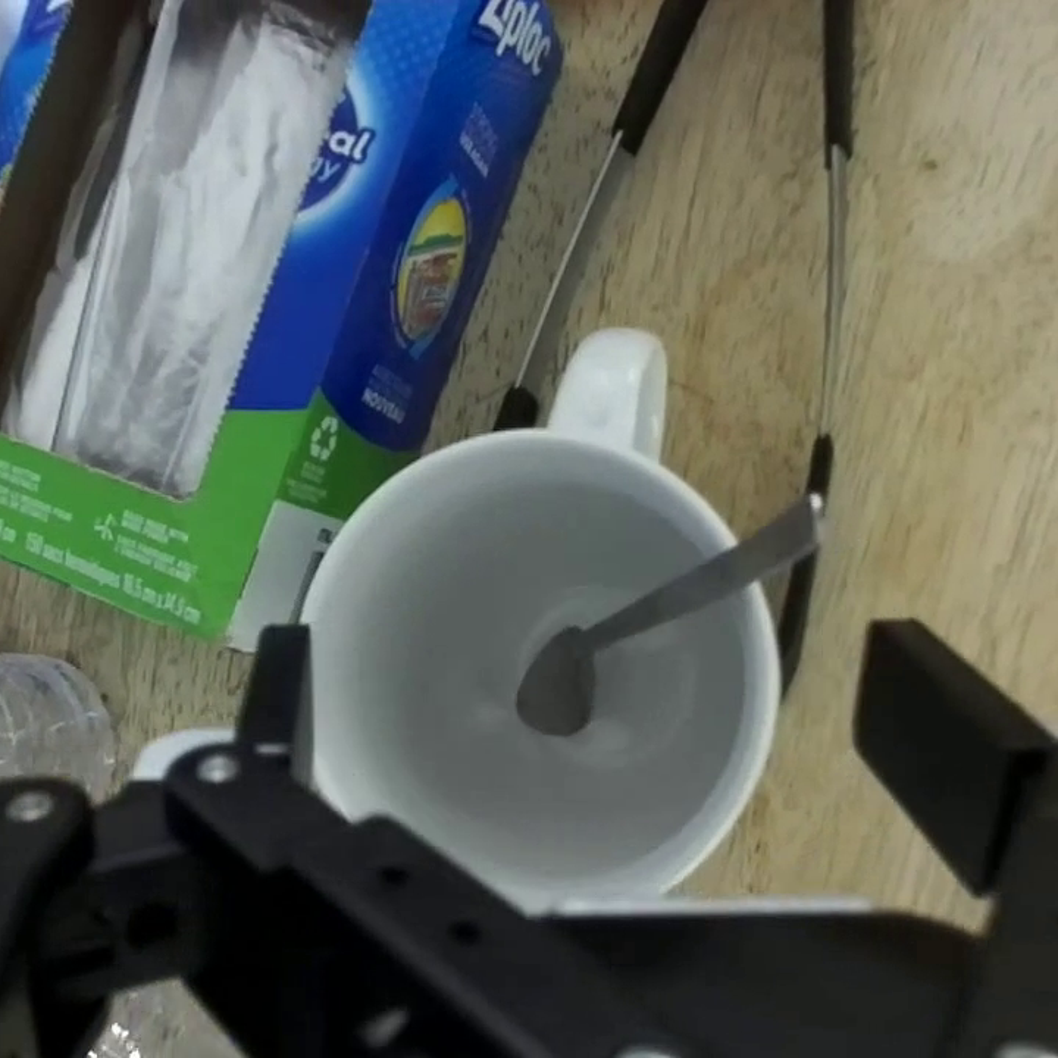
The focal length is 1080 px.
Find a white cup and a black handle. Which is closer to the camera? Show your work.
White cup: pixel (535, 523), depth ≈ 22.5 cm
Black handle: pixel (653, 83), depth ≈ 31.8 cm
Compare the depths: 22.5 < 31.8
Closer: white cup
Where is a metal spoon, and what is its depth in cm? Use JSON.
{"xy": [562, 673], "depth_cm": 26.1}
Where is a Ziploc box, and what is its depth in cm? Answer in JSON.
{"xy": [203, 560], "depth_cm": 27.2}
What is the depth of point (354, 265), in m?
0.268
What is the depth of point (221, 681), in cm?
35.5
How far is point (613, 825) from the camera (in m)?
0.230
